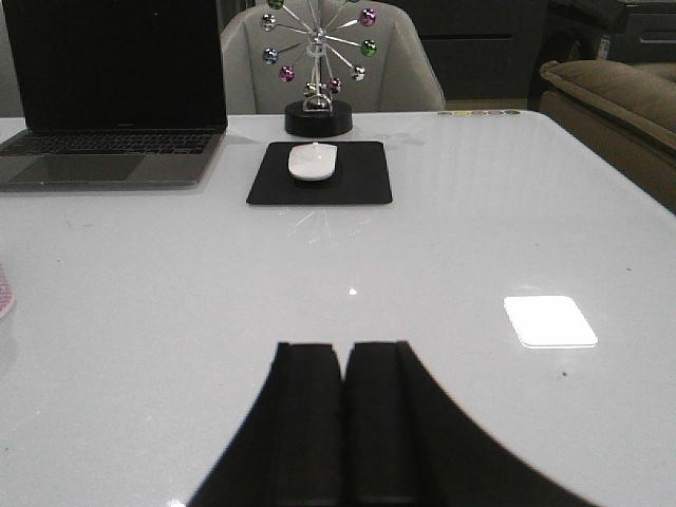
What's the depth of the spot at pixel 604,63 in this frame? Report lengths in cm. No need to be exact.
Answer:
roughly 146 centimetres
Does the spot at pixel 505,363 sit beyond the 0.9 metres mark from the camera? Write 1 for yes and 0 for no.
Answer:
0
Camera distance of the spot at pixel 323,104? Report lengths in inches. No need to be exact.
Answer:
roughly 31 inches
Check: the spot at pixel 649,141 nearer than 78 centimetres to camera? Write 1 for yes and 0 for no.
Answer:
0
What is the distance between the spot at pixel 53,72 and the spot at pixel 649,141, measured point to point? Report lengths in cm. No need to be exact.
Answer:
roughly 116 centimetres
